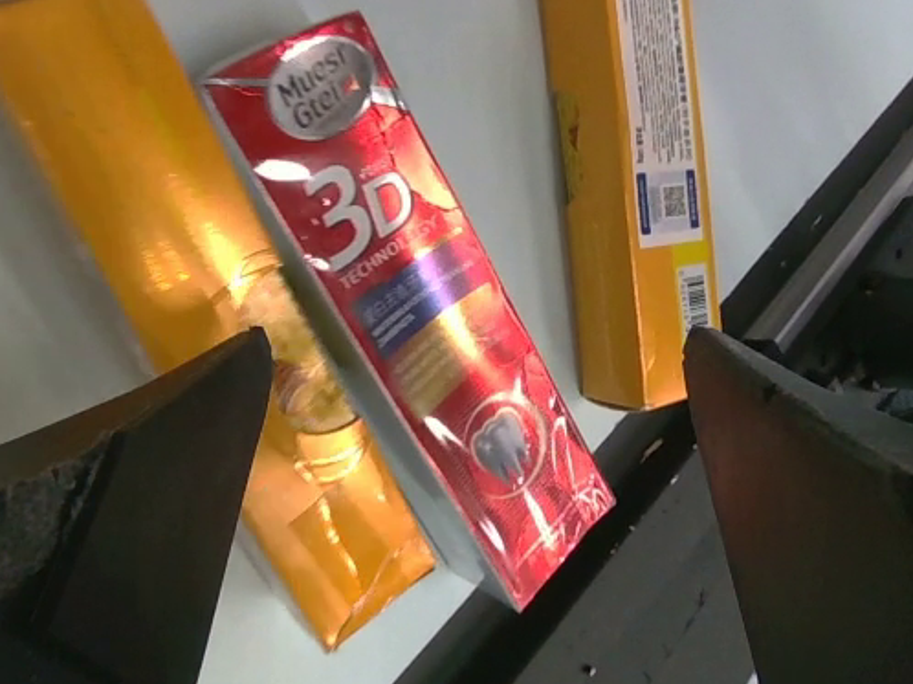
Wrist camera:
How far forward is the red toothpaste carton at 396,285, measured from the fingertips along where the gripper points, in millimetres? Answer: 55 millimetres.
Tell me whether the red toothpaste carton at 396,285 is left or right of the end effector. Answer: Left.
